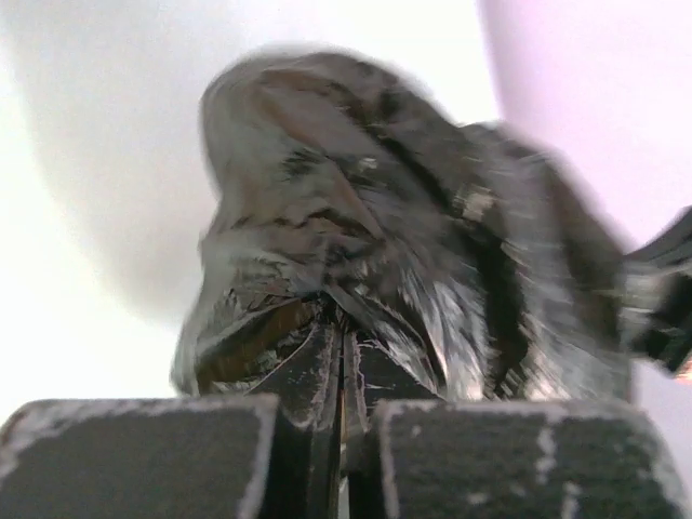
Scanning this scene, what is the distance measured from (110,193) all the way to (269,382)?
1.191 feet

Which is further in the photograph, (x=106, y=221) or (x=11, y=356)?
(x=106, y=221)

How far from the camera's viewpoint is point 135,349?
15.48 inches

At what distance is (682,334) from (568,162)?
1.816ft

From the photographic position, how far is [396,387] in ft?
0.270

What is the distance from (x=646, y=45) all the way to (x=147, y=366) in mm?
748

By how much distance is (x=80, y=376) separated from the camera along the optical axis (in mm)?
367

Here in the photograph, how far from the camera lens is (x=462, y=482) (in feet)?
0.098

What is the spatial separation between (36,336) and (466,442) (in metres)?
0.403

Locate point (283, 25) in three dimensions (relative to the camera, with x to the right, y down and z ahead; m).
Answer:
(-0.068, -0.257, 0.508)

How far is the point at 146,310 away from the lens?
15.75 inches

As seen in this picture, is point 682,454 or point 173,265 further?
point 682,454

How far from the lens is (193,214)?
0.432 m

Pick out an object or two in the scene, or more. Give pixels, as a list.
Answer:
- wrinkled bag (374,238)

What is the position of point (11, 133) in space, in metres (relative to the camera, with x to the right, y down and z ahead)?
(-0.253, -0.095, 0.349)

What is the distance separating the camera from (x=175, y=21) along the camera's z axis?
43.4 centimetres

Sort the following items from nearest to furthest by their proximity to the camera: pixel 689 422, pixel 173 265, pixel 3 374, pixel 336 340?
pixel 336 340
pixel 3 374
pixel 173 265
pixel 689 422

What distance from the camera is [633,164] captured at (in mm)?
691
